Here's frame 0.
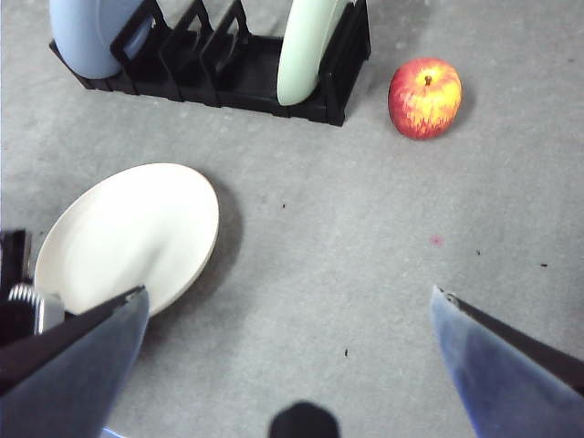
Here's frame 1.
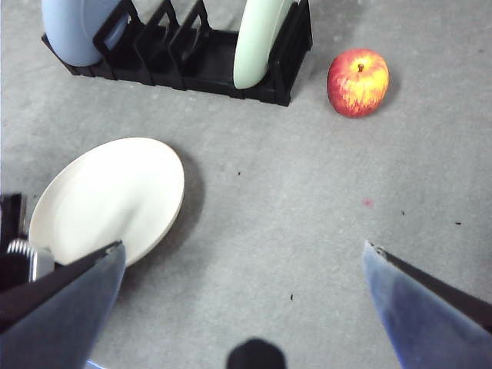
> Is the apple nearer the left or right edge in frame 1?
right
